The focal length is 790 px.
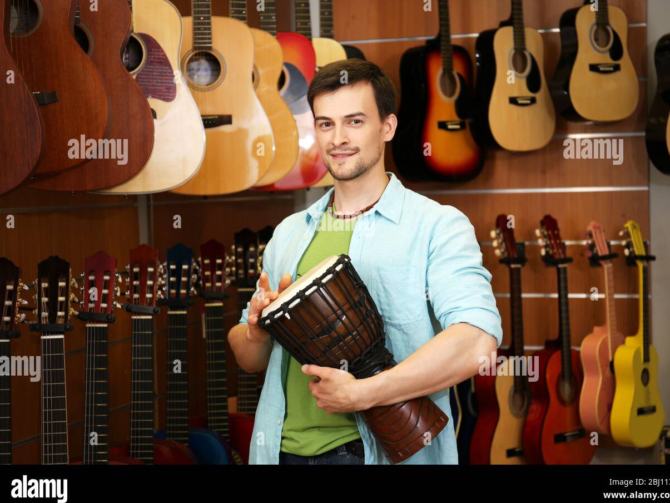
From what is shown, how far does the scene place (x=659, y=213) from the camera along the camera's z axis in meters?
4.15

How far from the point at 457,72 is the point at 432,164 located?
48cm

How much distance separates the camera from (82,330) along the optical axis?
10.2 ft

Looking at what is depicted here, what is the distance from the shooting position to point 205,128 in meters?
3.13

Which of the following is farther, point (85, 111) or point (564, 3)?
point (564, 3)

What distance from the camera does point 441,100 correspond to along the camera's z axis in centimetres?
396

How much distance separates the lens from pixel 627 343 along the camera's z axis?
155 inches

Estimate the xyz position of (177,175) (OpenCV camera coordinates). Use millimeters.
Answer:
(-559, -270, 2809)

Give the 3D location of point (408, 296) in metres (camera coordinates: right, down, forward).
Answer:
(0.17, 0.10, 1.82)

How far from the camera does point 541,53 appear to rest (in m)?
3.98

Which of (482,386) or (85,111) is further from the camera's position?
(482,386)

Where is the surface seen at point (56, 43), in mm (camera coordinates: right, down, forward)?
(-818, -611, 2326)

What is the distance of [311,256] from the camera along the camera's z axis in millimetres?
1939

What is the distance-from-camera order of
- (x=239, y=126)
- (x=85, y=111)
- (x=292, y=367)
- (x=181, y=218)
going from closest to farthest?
(x=292, y=367), (x=85, y=111), (x=239, y=126), (x=181, y=218)

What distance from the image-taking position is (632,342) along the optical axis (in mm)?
3906

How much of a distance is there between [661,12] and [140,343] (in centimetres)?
314

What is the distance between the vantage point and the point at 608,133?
4.18 meters

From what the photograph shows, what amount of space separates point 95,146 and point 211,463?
1373 mm

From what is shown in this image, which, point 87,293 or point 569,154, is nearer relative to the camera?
point 87,293

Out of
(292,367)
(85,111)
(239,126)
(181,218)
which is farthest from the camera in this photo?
(181,218)

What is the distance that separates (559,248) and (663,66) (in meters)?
1.02

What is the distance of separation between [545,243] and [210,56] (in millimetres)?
1888

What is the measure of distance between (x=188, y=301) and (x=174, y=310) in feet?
0.26
